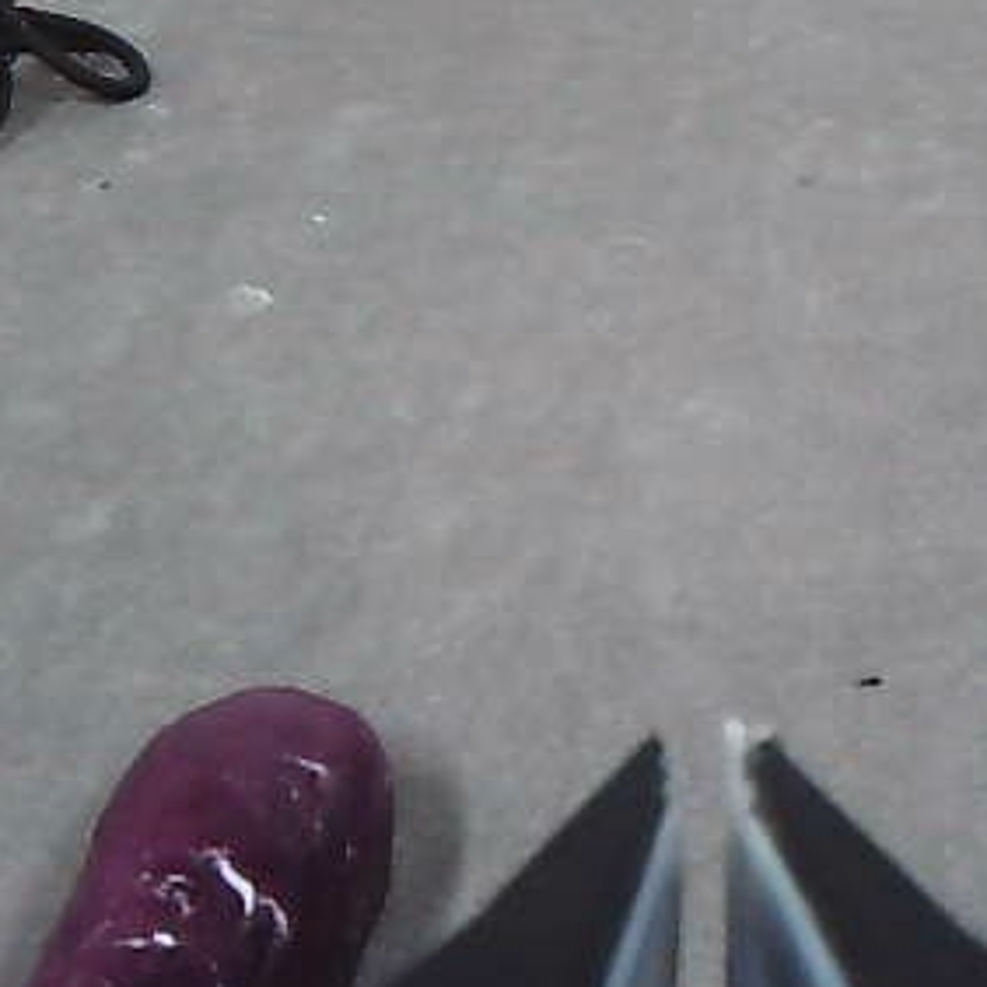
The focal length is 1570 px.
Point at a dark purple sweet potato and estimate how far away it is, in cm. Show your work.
Pixel: (208, 943)
Edges: (87, 851), (353, 968)
Apparent size = √((353 - 87)² + (968 - 851)²) = 291 px
Real size ≈ 4.2 cm
Depth = focal length · real size / apparent size = 1570 · 4.2 / 291 = 22.7 cm
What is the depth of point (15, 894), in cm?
27.3
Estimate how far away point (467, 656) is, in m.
0.324
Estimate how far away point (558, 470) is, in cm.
38.0
